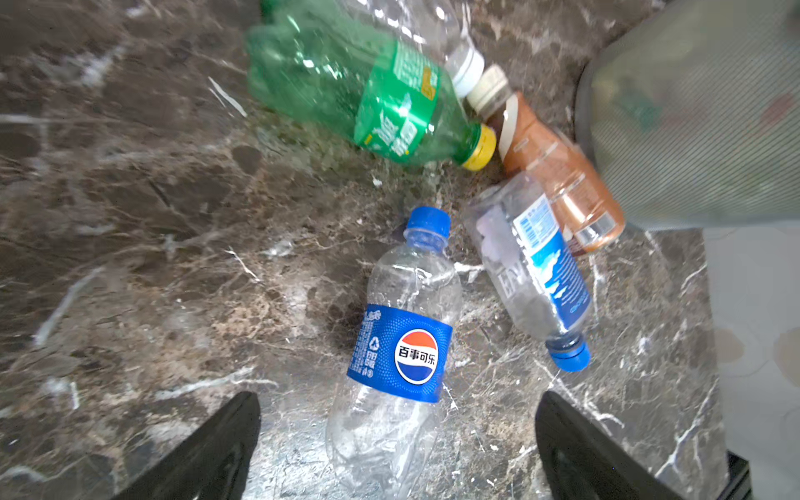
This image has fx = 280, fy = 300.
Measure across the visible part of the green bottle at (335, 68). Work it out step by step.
Real span ~ 15.9 cm
Edges: (248, 31), (495, 138)
Span in the image = sqrt((495 - 248)**2 + (138 - 31)**2) = 269 px
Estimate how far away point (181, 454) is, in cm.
6.6
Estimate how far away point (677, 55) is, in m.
0.237
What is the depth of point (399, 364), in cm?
15.3
